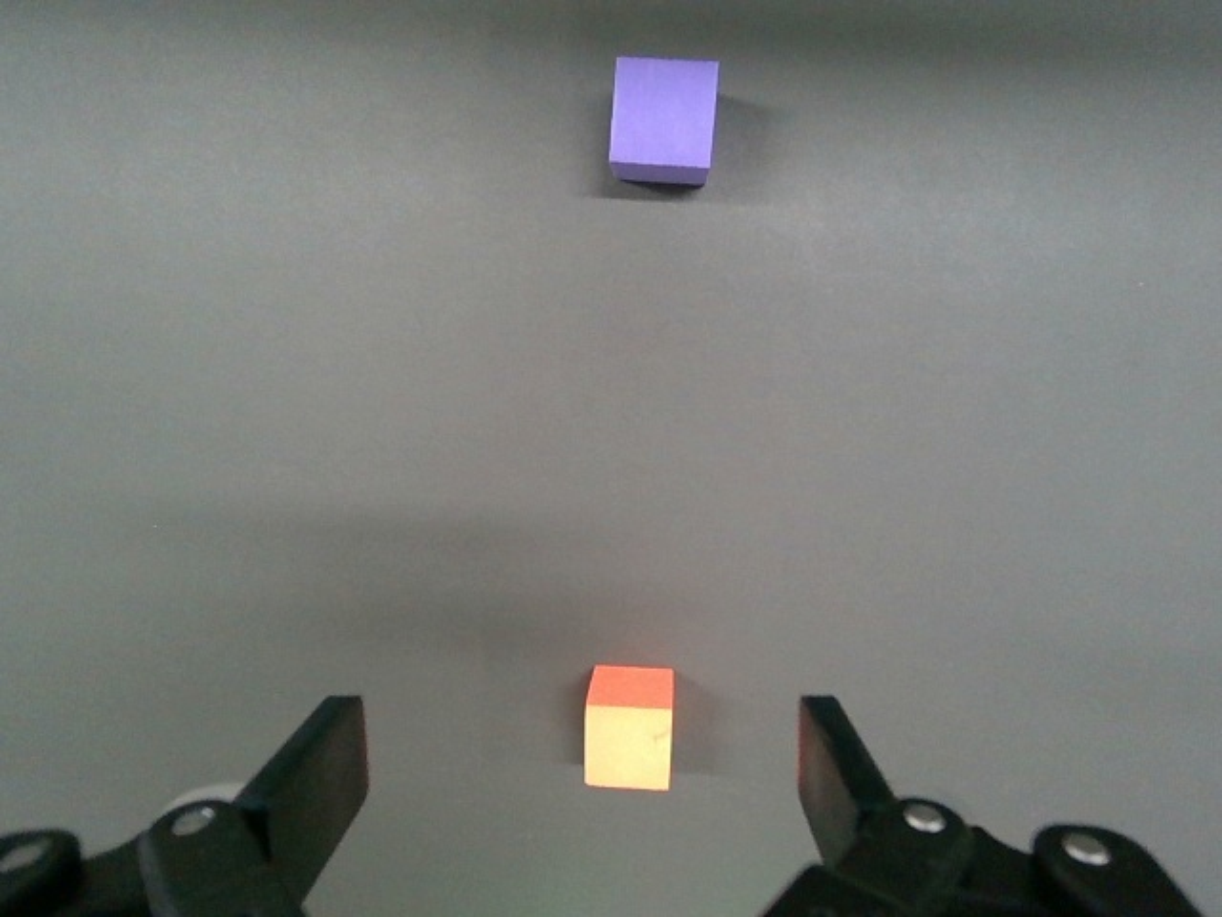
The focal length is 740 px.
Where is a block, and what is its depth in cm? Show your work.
Pixel: (631, 702)
Endpoints: (625, 787), (631, 666)
Span in the image = √((631 − 625)² + (787 − 666)²) = 121 px
Real span ≈ 8.3 cm
Distance = focal length × real span ÷ span in the image = 740 × 8.3 ÷ 121 = 50.8 cm
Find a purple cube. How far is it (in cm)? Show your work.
Pixel: (663, 104)
Endpoints: (611, 117), (712, 124)
Span in the image = √((712 − 611)² + (124 − 117)²) = 101 px
Real span ≈ 6.1 cm
Distance = focal length × real span ÷ span in the image = 740 × 6.1 ÷ 101 = 44.7 cm
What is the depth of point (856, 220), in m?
0.49
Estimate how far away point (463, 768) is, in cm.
58.9
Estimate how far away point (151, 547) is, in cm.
57.4
